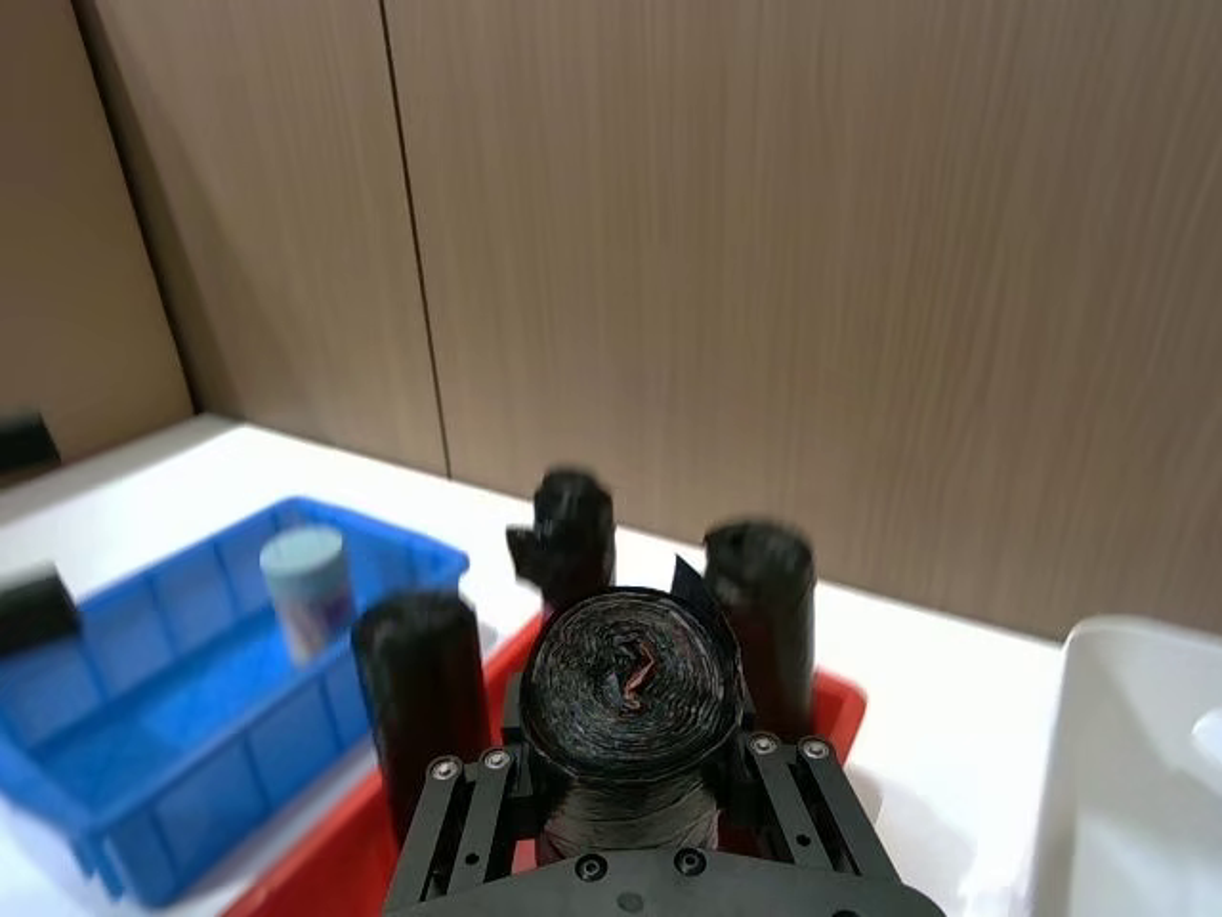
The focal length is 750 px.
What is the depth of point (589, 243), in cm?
54.9
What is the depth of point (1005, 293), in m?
0.424
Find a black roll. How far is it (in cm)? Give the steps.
Pixel: (417, 639)
Endpoints: (372, 725), (484, 699)
Size in pixels = √((484 - 372)² + (725 - 699)²) = 115 px
True size ≈ 4.1 cm
Distance from the camera = focal length · true size / size in pixels = 750 · 4.1 / 115 = 26.7 cm
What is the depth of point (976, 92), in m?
0.394
